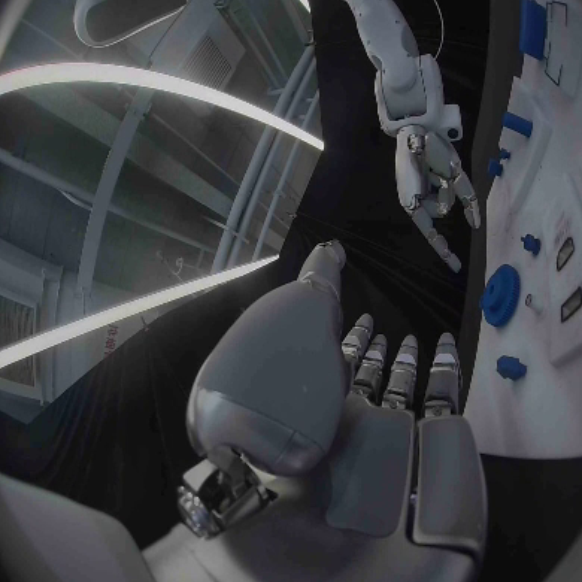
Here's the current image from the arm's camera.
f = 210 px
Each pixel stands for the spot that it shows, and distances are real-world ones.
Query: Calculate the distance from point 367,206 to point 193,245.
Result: approximately 194 centimeters
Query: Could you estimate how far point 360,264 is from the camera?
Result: approximately 111 centimeters
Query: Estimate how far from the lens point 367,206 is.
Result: approximately 120 centimeters
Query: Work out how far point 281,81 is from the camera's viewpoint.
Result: approximately 221 centimeters
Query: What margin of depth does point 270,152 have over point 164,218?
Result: approximately 36 centimeters
